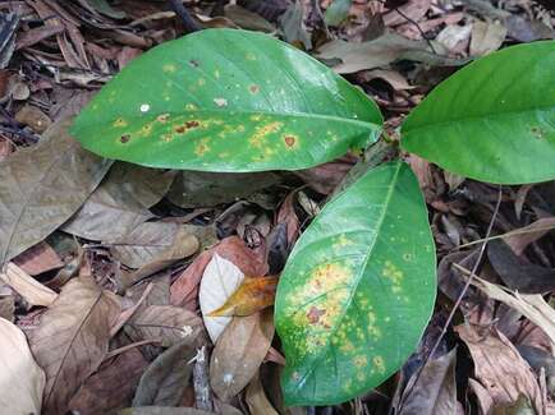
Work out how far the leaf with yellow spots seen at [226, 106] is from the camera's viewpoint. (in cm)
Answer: The range from the camera to the leaf with yellow spots seen at [226, 106] is 39.2 centimetres.
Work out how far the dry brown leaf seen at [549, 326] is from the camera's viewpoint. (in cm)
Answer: The range from the camera to the dry brown leaf seen at [549, 326] is 42.3 centimetres.
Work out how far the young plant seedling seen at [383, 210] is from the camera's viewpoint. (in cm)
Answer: The range from the camera to the young plant seedling seen at [383, 210] is 39.1 centimetres.
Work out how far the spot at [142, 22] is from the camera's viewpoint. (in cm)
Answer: The range from the camera to the spot at [142, 22] is 49.5 centimetres.
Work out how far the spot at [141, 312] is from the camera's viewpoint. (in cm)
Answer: The range from the camera to the spot at [141, 312] is 39.2 centimetres.
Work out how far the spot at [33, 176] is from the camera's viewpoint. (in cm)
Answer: The range from the camera to the spot at [33, 176] is 39.9 centimetres.
